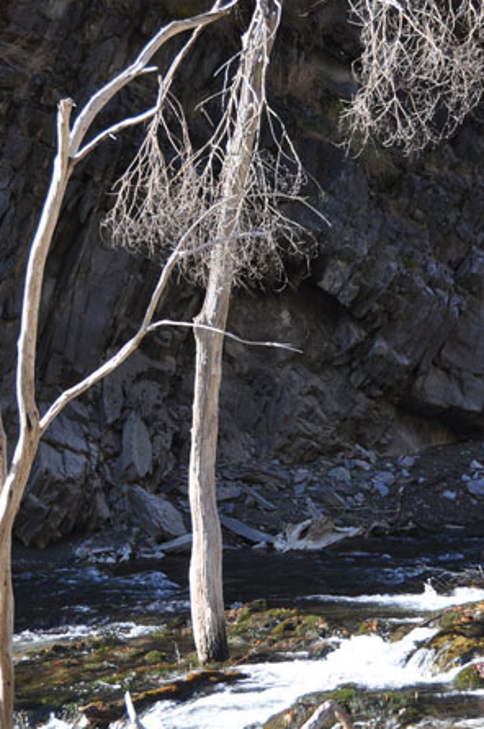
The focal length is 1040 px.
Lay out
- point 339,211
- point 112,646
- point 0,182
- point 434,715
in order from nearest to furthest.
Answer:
point 434,715, point 112,646, point 0,182, point 339,211

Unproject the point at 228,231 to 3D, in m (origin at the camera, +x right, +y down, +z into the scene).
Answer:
(-0.12, -1.20, 9.44)

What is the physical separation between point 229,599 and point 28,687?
495 cm

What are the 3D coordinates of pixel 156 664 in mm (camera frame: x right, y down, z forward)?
(-802, 2807, 9744)

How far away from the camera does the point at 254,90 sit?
9430 mm

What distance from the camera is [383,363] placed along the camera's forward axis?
23.4m

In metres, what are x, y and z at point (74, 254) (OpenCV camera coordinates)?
(-3.14, -2.07, 19.70)

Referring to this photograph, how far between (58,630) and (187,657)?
269cm

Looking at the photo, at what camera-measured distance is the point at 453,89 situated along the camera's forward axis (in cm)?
898

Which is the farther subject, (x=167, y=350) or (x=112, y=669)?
(x=167, y=350)

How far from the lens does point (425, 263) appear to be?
80.0ft

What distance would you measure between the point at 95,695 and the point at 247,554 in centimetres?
917

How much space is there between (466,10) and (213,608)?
19.3 feet

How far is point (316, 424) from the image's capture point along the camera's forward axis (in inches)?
888

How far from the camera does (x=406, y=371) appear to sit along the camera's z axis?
23.6m

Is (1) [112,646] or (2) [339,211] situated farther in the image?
(2) [339,211]

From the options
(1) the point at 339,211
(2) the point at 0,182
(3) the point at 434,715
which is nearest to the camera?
(3) the point at 434,715

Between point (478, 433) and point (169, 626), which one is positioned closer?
point (169, 626)

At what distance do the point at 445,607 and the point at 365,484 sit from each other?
997 centimetres

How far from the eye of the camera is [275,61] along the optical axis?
2398 cm

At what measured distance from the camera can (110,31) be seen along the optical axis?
69.0ft

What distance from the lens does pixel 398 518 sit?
20025 mm

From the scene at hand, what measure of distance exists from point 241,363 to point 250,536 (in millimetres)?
4853
